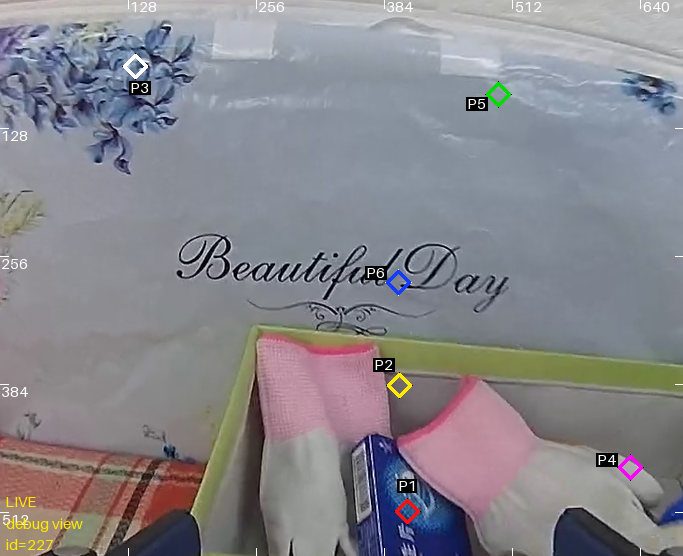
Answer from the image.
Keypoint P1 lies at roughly three hundred one millimetres from the camera.
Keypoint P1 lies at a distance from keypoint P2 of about eighty-three millimetres.
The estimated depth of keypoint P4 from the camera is three hundred fourteen millimetres.
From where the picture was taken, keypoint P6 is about three hundred fifty-two millimetres away.
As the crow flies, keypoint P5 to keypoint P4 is two hundred millimetres.
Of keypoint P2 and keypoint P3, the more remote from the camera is keypoint P2.
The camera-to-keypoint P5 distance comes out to three hundred eleven millimetres.
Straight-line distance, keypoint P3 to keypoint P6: one hundred seventy-five millimetres.
